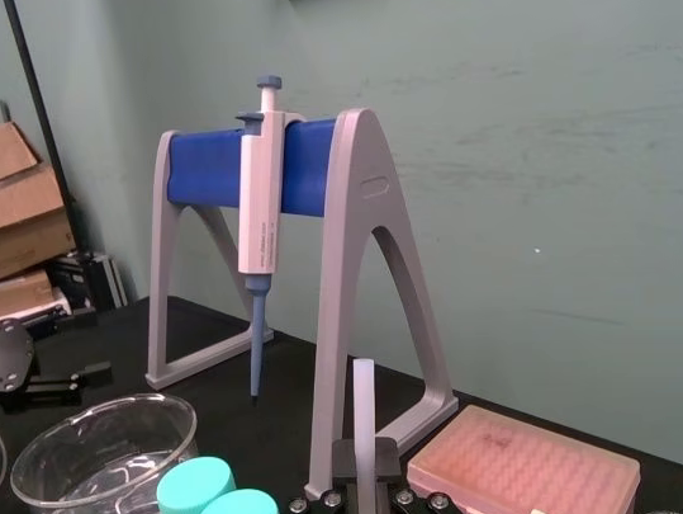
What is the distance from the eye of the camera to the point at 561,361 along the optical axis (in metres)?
0.697

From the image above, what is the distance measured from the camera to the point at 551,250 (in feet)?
2.172

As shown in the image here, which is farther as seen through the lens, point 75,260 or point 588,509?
point 75,260

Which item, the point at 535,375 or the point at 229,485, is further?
the point at 535,375

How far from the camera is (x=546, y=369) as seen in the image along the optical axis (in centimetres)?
71.6

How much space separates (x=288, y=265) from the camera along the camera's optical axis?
1.027m

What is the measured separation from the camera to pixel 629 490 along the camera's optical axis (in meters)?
0.281

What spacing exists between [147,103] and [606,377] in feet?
3.785

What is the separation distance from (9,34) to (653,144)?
6.738ft

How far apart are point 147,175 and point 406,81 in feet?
2.852

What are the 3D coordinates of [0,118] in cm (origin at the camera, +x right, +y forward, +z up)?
(-145.3, 210.7, 58.9)

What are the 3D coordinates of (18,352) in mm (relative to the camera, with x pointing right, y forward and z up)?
(-254, 383, -75)

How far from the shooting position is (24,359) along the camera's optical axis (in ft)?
1.233

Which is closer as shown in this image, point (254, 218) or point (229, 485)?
point (229, 485)

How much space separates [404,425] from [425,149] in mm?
452

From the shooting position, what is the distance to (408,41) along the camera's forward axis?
28.17 inches

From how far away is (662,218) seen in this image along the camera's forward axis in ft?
1.859
